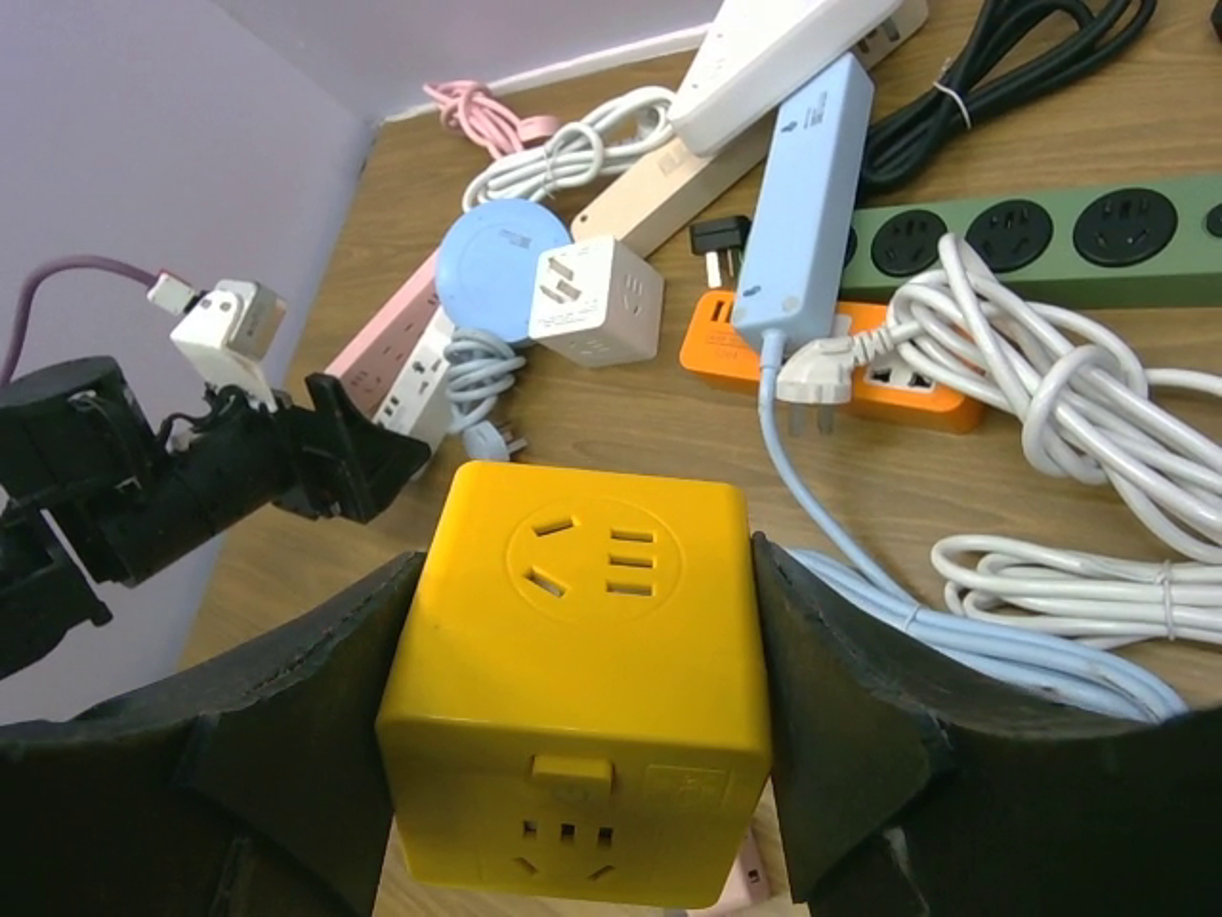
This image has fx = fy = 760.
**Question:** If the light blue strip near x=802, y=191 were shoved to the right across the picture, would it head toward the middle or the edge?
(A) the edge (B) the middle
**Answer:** A

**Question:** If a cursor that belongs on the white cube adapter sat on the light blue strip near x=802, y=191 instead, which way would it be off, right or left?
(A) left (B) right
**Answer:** B

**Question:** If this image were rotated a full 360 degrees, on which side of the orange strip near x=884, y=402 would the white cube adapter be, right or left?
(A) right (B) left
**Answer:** B

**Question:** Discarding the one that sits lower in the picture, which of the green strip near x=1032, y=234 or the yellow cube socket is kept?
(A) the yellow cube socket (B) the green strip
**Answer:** B

